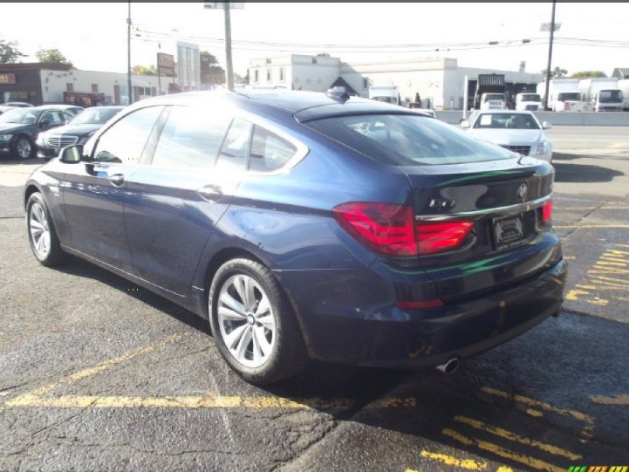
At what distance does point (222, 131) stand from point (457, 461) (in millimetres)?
2377

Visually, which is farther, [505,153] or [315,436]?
[505,153]

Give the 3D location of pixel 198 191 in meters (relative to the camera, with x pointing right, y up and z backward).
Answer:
(-0.73, 0.28, -3.58)

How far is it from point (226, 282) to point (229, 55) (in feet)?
67.1

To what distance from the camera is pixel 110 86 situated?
6469 cm

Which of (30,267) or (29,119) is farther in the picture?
(29,119)

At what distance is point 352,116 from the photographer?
358 cm

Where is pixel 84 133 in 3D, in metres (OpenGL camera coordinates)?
(-6.26, 2.77, -15.44)

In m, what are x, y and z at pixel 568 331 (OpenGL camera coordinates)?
(1.86, -0.70, -4.22)

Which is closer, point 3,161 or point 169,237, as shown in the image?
point 169,237

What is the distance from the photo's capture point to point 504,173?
3124 mm

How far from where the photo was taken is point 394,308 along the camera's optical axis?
107 inches

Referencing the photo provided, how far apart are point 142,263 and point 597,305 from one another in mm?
3639

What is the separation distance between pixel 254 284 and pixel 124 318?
64.3 inches

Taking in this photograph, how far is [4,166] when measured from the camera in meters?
16.0

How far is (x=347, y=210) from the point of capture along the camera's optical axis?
9.34 ft

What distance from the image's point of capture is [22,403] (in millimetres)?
3140

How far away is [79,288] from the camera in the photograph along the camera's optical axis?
201 inches

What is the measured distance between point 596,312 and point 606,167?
40.1 feet

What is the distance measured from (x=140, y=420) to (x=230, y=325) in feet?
2.51

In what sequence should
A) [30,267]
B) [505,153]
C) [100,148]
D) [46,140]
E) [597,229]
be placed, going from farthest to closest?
[46,140] > [597,229] > [30,267] > [100,148] > [505,153]

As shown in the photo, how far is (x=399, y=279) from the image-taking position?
272 centimetres

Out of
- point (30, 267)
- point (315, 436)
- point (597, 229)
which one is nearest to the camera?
point (315, 436)
